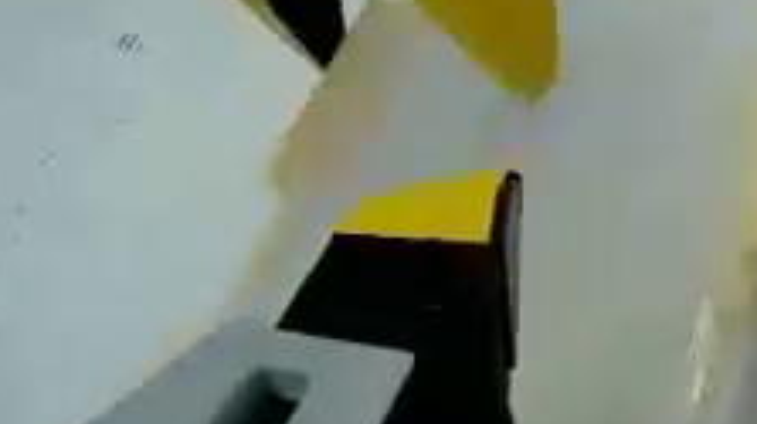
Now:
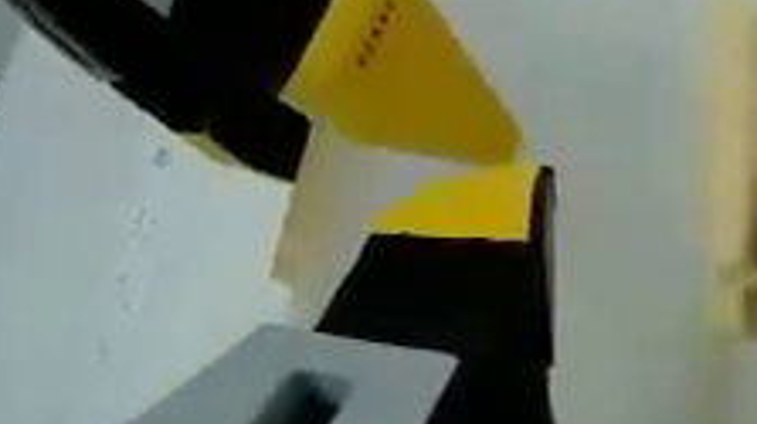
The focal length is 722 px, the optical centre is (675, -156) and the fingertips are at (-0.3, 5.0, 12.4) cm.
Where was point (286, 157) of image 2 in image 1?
[324, 44]
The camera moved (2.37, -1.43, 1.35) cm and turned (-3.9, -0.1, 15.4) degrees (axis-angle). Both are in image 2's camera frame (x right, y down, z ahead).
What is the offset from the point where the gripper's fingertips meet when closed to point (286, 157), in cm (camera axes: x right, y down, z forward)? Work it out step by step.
In image 1: (324, 44)
Lens distortion: too large to triangulate
Depth by eye ≈ 14.7 cm
Right of the camera ≈ -9.6 cm
Down from the camera ≈ 7.7 cm
Offset = (right, down, depth) - fingertips = (-9.6, 7.7, 14.7) - (-0.3, 5.0, 12.4) = (-9.3, 2.7, 2.3) cm
Would closing now pinch that exact spot? no
